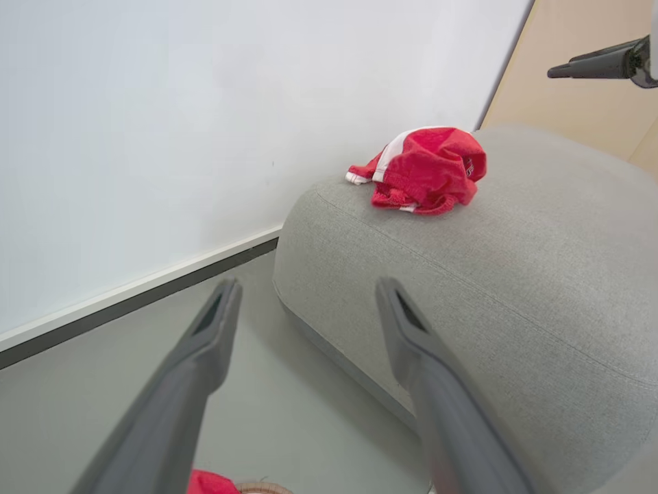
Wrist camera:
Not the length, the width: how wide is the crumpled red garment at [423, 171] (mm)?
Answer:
about 114 millimeters
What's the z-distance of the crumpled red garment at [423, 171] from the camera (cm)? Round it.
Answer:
about 44 centimeters
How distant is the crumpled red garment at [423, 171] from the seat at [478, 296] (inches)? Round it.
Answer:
about 7 inches
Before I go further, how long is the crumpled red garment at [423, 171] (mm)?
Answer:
about 199 millimeters
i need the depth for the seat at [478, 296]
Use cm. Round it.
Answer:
about 40 centimeters
